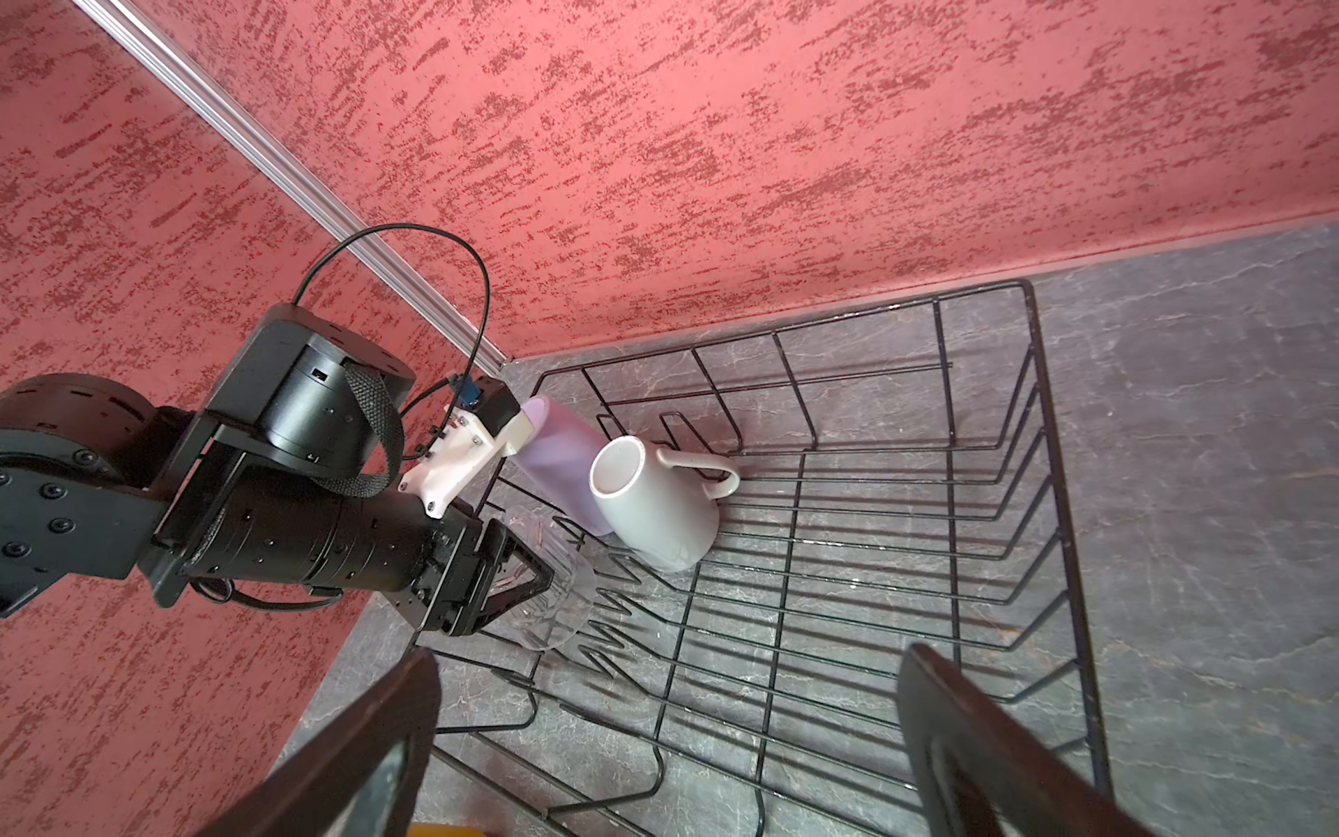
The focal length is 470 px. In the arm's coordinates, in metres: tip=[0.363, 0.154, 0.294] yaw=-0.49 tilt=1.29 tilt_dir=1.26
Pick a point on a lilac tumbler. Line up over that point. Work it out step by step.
Lilac tumbler: pixel (558, 449)
Going straight down, the gripper lands at: (918, 830)
Offset right in the image ≈ -0.191 m
Offset up in the image ≈ 0.236 m
Image right, in the arm's axes = (cos(yaw), sin(yaw)) = (cos(-0.49), sin(-0.49)) = (0.882, -0.471)
Image up, in the arm's axes = (-sin(yaw), cos(yaw)) = (0.471, 0.882)
Move = offset right × image right + offset up × image up = -0.191 × (0.882, -0.471) + 0.236 × (0.471, 0.882) = (-0.057, 0.298) m
Target = tip + move = (0.363, 0.154) + (-0.057, 0.298) = (0.306, 0.452) m
Distance to move = √((-0.057)² + 0.298²) = 0.303 m
Lined up to begin with (within 0.02 m)? 0.303 ≥ 0.02, so no
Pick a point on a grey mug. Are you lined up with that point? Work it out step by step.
Grey mug: pixel (651, 508)
Going straight down, the gripper lands at: (918, 830)
Offset right in the image ≈ -0.111 m
Offset up in the image ≈ 0.171 m
Image right, in the arm's axes = (cos(yaw), sin(yaw)) = (cos(-0.49), sin(-0.49)) = (0.882, -0.471)
Image up, in the arm's axes = (-sin(yaw), cos(yaw)) = (0.471, 0.882)
Move = offset right × image right + offset up × image up = -0.111 × (0.882, -0.471) + 0.171 × (0.471, 0.882) = (-0.017, 0.203) m
Target = tip + move = (0.363, 0.154) + (-0.017, 0.203) = (0.346, 0.357) m
Distance to move = √((-0.017)² + 0.203²) = 0.204 m
Lined up (within 0.02 m)? 0.204 ≥ 0.02, so no
